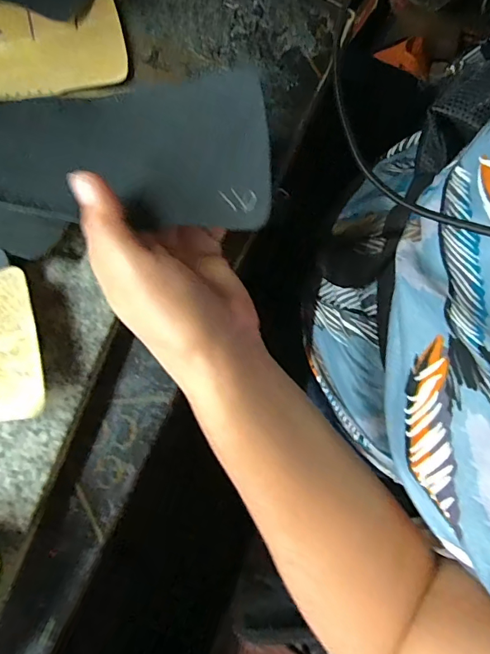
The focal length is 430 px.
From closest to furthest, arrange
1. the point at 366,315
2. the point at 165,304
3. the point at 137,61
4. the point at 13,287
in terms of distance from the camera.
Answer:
1. the point at 165,304
2. the point at 13,287
3. the point at 137,61
4. the point at 366,315

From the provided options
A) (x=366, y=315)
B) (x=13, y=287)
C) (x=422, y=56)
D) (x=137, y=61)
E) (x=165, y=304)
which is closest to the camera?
(x=165, y=304)

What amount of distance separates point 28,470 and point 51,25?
298 millimetres

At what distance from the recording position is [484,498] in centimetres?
20.3

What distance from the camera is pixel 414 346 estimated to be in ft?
0.801

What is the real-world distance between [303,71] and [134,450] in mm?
286

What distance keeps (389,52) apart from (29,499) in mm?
879

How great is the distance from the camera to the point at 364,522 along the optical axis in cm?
27.0

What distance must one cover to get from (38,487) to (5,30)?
1.009ft

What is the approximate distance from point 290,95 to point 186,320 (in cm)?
19.6

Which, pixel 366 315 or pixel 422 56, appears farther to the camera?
pixel 422 56

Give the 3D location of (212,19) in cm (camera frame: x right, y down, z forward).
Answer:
(-2.5, -23.3, 28.0)

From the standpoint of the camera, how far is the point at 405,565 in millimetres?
272

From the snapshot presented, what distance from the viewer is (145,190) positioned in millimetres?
220

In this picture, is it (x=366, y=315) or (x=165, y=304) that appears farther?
(x=366, y=315)

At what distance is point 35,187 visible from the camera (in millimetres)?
213

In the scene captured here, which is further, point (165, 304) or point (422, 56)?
point (422, 56)

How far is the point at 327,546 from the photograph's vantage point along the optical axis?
0.255 meters

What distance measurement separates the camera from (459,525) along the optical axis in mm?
206

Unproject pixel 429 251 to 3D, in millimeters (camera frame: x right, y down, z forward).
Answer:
(117, -52, 260)

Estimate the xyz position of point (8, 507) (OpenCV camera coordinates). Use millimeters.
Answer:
(-132, 94, 281)

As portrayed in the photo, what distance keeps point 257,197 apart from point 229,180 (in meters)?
0.018

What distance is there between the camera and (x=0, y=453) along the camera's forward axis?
0.279 m
